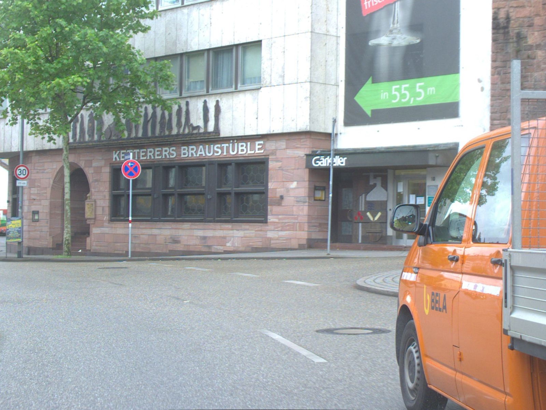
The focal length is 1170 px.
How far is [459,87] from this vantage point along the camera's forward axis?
114 feet

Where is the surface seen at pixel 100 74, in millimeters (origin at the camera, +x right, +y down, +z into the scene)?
(-5629, -4208, 38084)

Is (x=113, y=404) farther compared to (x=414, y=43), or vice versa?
(x=414, y=43)

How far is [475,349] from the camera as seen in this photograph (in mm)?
6521

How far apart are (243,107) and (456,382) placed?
110 feet

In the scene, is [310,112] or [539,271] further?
[310,112]

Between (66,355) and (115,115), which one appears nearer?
(66,355)

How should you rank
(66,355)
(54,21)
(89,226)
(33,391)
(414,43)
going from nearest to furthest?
(33,391), (66,355), (414,43), (54,21), (89,226)

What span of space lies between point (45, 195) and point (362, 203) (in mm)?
17929

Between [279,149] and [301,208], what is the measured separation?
2247 mm

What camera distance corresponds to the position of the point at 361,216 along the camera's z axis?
125 feet

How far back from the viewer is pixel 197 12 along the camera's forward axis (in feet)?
139

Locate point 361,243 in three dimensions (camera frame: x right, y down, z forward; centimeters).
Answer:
(288, 124, 3821)

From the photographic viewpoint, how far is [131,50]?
125ft

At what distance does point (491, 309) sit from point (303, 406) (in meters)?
2.99

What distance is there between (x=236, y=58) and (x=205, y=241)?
657cm

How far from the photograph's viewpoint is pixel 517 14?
108 ft

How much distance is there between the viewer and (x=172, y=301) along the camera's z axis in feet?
63.1

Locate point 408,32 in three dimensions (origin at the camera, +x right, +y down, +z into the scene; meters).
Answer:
(4.21, -5.33, 36.45)

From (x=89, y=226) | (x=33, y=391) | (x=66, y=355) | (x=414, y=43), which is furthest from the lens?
(x=89, y=226)

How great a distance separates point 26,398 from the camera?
940 centimetres

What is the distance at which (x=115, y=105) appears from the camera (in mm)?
39919

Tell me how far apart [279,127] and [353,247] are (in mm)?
4832
